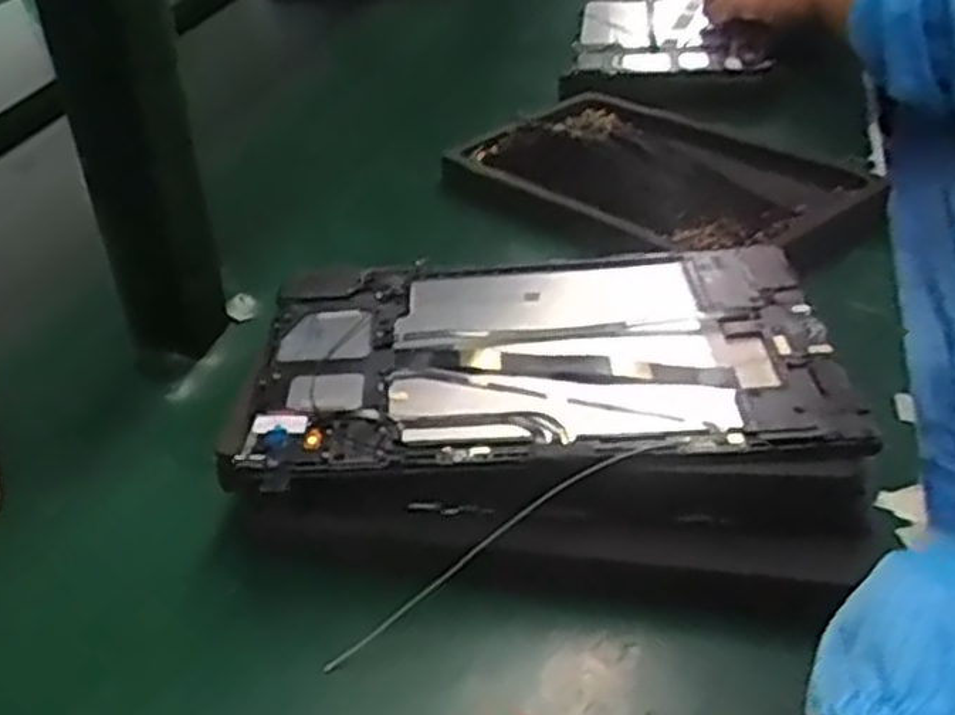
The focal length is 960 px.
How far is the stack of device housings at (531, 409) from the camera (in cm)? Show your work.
Opposite edges: (240, 392), (881, 443)
Physical span ≈ 28.4 cm
Span in the image = √((881 - 240)² + (443 - 392)²) = 643 px
Distance = focal length × physical span / span in the image = 960 × 28.4 / 643 = 42.4 cm
